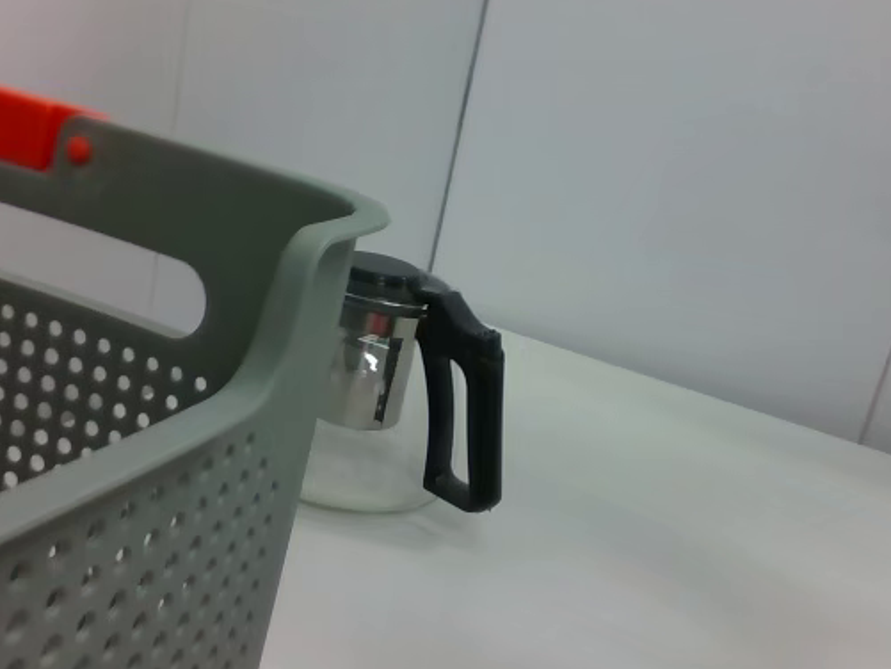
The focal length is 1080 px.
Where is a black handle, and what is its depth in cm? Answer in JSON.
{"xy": [450, 335], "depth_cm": 52.6}
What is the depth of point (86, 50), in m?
0.53
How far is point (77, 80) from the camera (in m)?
0.53
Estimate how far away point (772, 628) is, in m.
0.54
